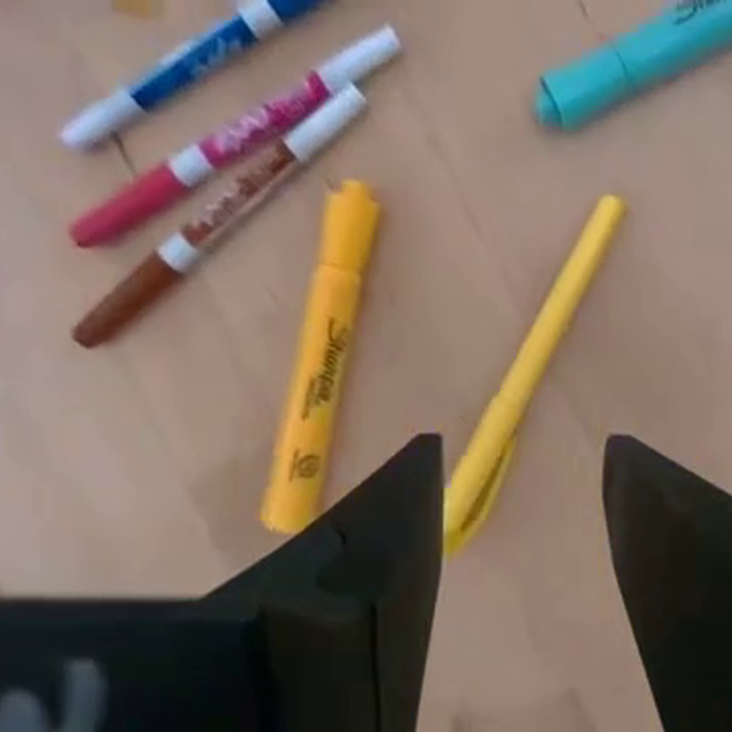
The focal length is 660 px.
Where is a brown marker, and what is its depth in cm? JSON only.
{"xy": [190, 245], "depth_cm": 22.8}
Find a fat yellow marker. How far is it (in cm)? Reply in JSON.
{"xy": [289, 509], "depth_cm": 22.4}
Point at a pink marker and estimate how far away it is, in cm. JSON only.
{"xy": [226, 145], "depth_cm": 22.4}
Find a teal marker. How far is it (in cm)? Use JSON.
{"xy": [651, 53], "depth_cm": 19.9}
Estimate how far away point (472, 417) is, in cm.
22.9
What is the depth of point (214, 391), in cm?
24.1
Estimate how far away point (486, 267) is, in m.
0.23
